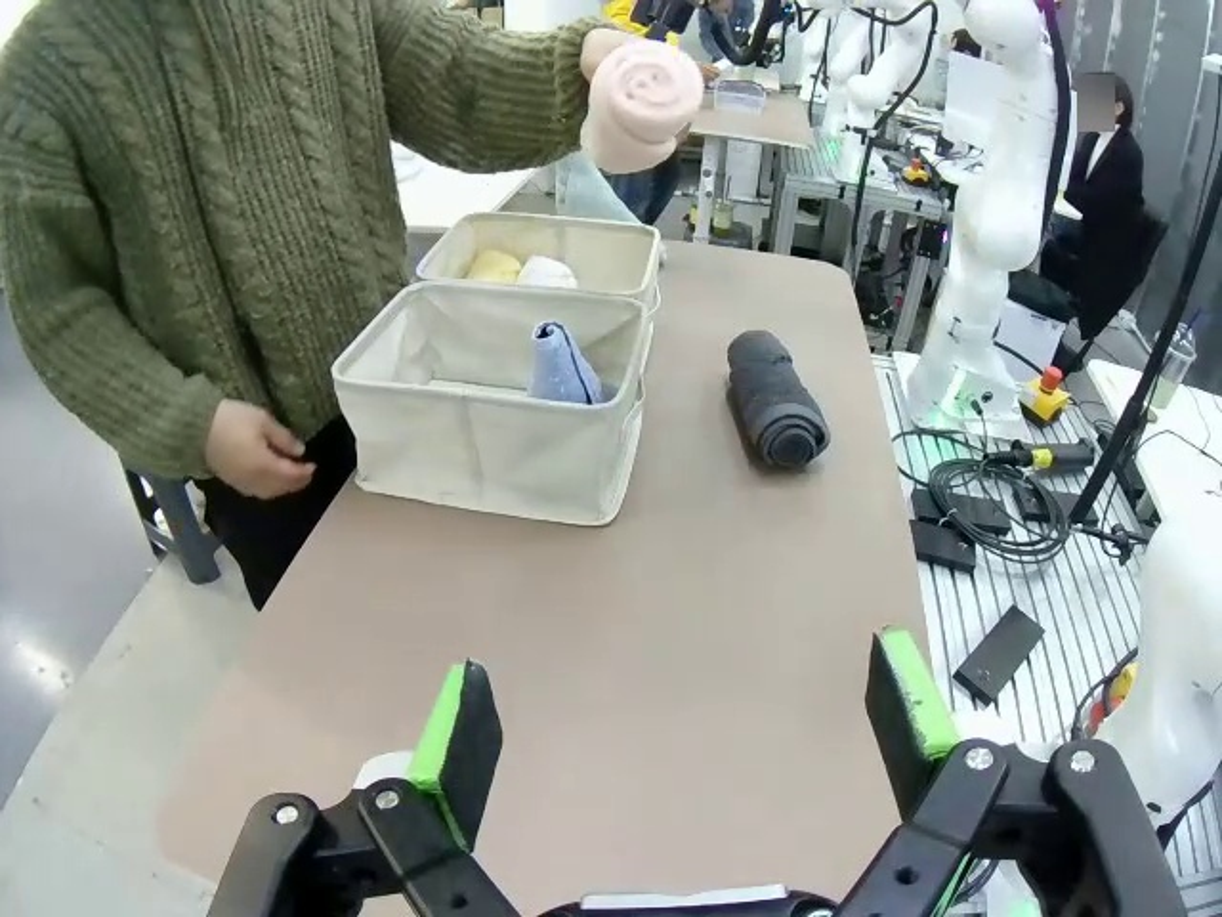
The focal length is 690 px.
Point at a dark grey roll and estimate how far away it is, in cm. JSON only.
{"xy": [783, 425], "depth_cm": 70.1}
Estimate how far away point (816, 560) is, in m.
0.645
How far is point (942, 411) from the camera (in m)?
1.075
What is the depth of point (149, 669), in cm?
141.6
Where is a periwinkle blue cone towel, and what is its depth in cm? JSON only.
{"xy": [562, 377], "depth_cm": 59.2}
